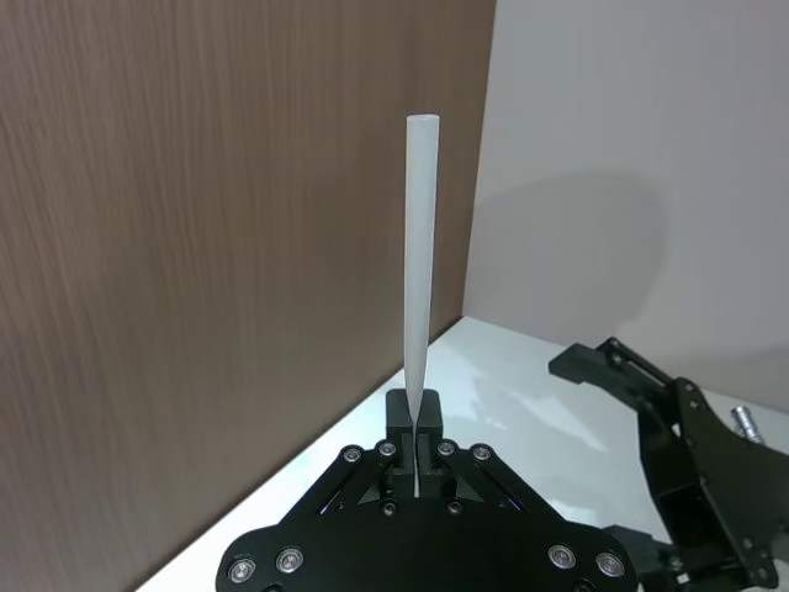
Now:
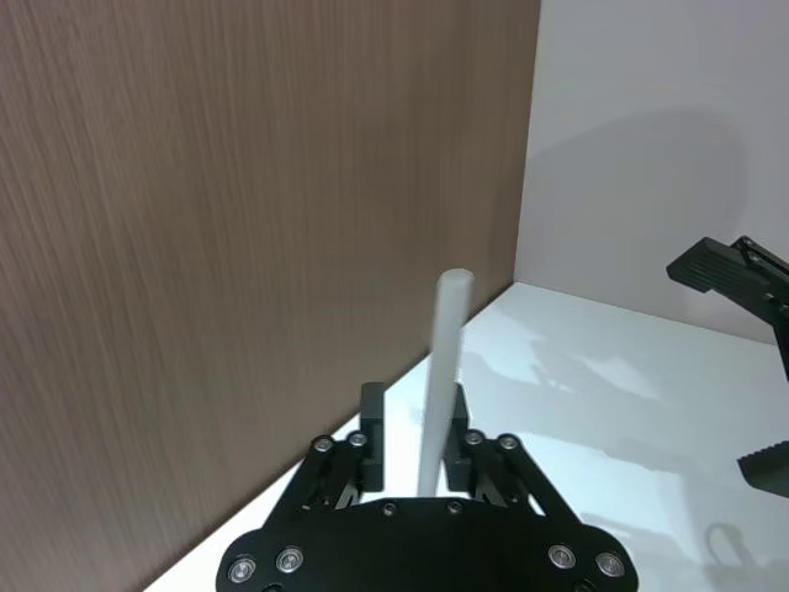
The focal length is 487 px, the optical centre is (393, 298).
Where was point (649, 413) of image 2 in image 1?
[573, 451]
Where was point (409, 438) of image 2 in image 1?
hidden
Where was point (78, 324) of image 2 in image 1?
[33, 384]
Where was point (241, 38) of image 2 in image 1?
[196, 122]
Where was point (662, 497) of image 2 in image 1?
hidden
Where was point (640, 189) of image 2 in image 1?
[577, 238]
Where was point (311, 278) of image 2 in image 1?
[260, 326]
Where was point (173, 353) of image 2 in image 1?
[123, 403]
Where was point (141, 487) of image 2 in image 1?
[87, 527]
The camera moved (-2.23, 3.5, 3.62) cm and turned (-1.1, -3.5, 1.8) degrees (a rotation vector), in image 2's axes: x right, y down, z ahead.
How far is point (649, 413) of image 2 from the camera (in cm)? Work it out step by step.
Same point in image 1: (573, 451)
Lens distortion: small
Without the rotation = (573, 451) rotated by (1.1, 3.5, -1.8) degrees = (611, 438)
Parallax in x = 611 − 649 = -38 px
Pixels from centre = 611 − 393 = 218 px
Depth = (focal length × move right − pixels from centre × move ahead) ÷ parallax = (487 × (-2.23) − 218 × 3.62) ÷ (-38) = (-1086.01 − 789.16) ÷ (-38) = -1875.17 ÷ (-38) = 49.3 cm
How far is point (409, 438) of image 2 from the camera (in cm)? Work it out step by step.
Same point in image 1: hidden, so can't triangulate
Estimated depth ≈ 44.6 cm
